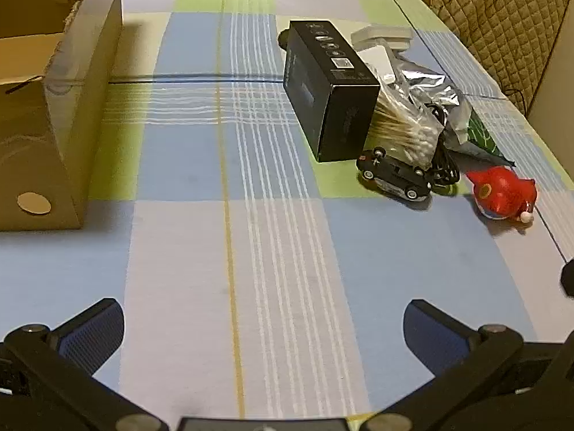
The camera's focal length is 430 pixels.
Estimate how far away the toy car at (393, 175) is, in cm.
36.0
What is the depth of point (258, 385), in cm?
23.5
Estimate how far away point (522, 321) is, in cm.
27.6
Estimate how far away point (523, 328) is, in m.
0.271
